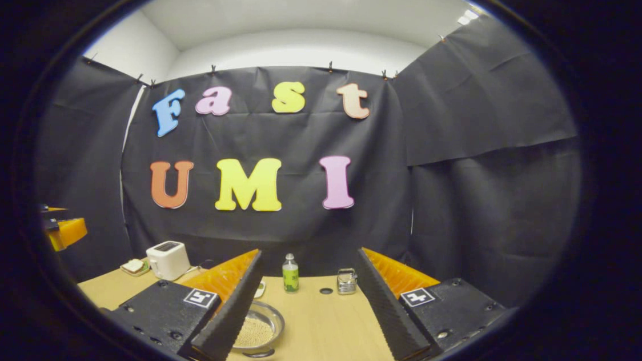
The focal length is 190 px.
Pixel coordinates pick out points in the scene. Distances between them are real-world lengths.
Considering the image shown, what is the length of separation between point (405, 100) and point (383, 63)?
0.657 m

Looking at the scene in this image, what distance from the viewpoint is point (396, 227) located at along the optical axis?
97.3 cm

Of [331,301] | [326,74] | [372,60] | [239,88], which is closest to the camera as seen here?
[331,301]

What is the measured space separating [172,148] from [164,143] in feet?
0.262

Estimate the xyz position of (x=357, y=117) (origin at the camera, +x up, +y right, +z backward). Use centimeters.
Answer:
(43.5, 23.2, -105.6)

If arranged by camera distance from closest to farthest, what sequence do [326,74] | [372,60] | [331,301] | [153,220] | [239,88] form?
[331,301] < [153,220] < [239,88] < [326,74] < [372,60]

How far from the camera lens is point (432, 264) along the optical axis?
28.99 inches

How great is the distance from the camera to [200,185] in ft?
2.783

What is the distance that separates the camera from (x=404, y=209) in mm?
988

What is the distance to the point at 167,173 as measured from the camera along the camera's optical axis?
78.1cm

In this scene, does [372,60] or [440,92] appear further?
[372,60]

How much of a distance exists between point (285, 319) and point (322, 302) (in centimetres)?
17.2

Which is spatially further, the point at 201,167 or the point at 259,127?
the point at 259,127

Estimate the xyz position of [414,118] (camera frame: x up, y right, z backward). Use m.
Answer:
(0.431, 0.585, -0.974)

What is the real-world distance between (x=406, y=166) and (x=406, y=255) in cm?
61.8

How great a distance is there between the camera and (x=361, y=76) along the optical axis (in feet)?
3.716

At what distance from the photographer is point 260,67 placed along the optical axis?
3.384 ft

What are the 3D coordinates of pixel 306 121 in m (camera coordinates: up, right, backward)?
(0.395, -0.081, -1.027)

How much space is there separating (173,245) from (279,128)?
36.15 inches

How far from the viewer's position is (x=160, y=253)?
0.486m

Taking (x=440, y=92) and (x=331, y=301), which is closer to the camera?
(x=331, y=301)

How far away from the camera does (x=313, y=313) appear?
0.479 metres

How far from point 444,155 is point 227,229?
120.3 centimetres
